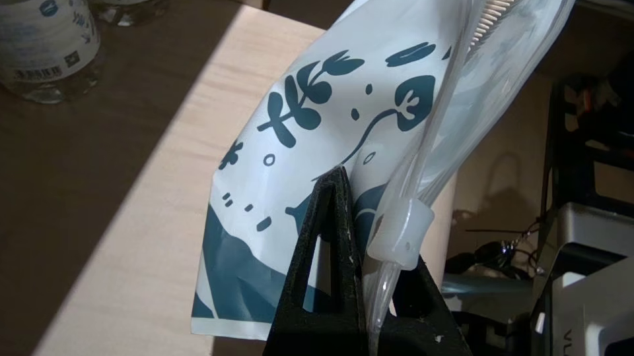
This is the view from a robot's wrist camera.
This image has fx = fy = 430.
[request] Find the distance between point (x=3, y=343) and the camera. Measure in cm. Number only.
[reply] 20.8
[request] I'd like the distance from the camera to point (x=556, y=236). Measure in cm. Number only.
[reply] 46.7
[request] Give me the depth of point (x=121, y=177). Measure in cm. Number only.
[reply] 26.5
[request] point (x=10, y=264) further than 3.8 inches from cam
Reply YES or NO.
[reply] YES
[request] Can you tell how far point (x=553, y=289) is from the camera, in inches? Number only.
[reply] 17.5
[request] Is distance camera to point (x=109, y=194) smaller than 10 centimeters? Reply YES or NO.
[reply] NO
